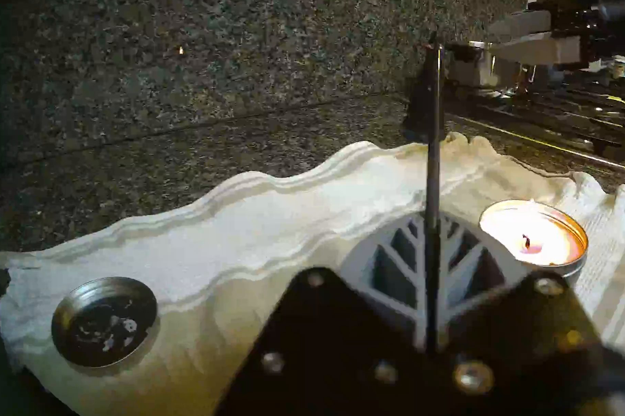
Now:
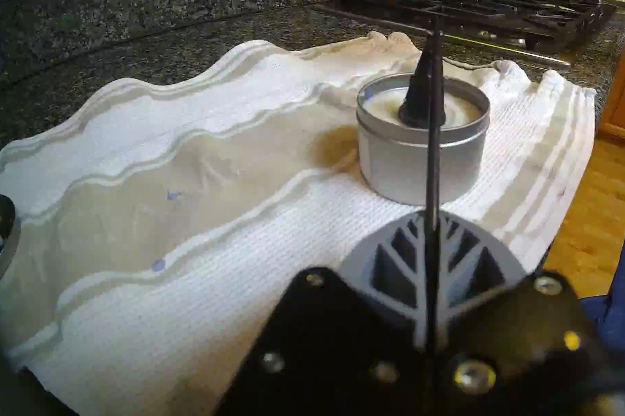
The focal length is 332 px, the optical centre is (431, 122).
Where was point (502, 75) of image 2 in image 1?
[579, 187]
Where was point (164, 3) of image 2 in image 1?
[268, 89]
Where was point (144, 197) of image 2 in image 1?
hidden
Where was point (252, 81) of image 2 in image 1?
[360, 180]
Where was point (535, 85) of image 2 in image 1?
[610, 198]
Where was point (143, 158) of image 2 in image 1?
[282, 254]
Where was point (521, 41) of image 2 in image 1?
[588, 142]
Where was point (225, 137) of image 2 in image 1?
[352, 240]
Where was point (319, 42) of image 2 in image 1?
[407, 139]
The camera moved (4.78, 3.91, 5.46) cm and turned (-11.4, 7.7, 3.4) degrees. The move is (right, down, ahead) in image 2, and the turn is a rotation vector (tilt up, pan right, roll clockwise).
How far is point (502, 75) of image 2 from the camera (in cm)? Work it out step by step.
Same point in image 1: (579, 187)
Lens distortion: small
Corrected for the turn = (579, 187) rotated by (11.4, -7.7, -3.4) degrees = (528, 112)
Disparity in y = 112 - 75 = 37 px
Pixels from centre = 112 - 122 = -10 px
Depth = (focal length * move down - pixels from centre * move ahead) / disparity = (332 * 3.91 - (-10) * 5.46) / 37 = (1298.12 - (-54.6)) / 37 = 1352.72 / 37 = 36.6 cm
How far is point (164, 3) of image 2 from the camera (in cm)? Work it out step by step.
Same point in image 1: (268, 89)
Lens distortion: too large to triangulate
Depth: about 46.0 cm
